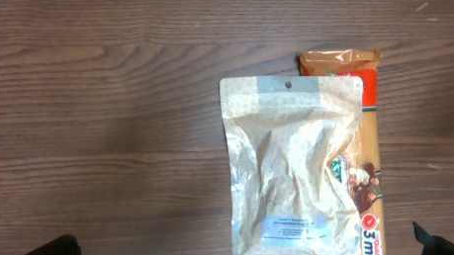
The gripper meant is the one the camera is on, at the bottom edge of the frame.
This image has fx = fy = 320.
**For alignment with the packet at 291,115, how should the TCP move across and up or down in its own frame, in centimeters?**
The in-plane displacement from the gripper axis to the packet at 291,115 amounts to 5.2 cm to the right and 6.6 cm down.

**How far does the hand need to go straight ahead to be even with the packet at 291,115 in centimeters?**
To be level with the packet at 291,115, the gripper must still advance 27.9 cm.

